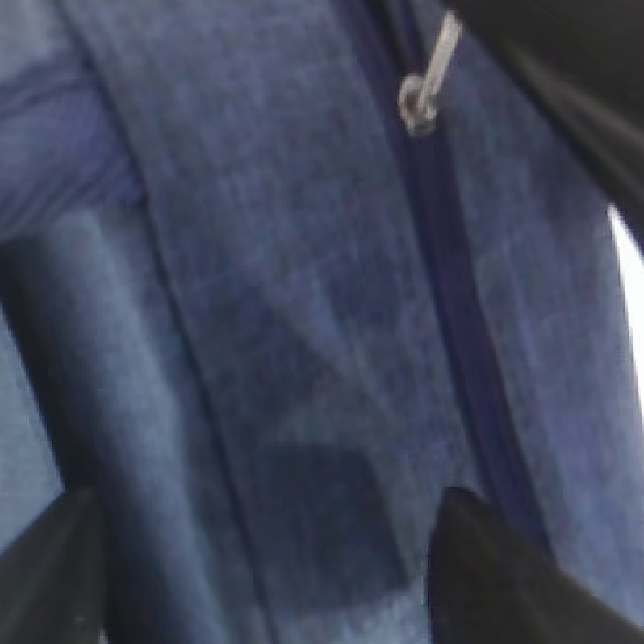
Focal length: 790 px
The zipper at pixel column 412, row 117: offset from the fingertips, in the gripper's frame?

1.8 cm right, 6.3 cm up, 0.7 cm forward

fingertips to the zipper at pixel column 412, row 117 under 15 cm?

yes

